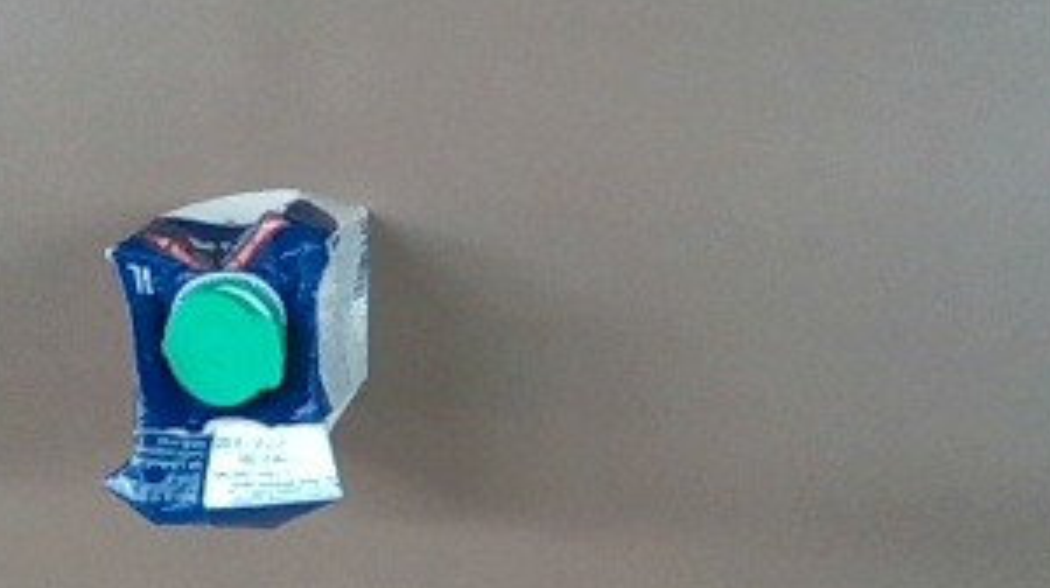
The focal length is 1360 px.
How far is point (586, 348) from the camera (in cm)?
54.7
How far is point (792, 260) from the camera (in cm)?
53.7
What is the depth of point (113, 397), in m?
0.558
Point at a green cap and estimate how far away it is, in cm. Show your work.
Position in the image: (225, 316)
Edges: (224, 274), (224, 404)
Apparent size = 404 - 274 = 130 px
Actual size ≈ 3.3 cm
Depth = focal length · actual size / apparent size = 1360 · 3.3 / 130 = 34.5 cm
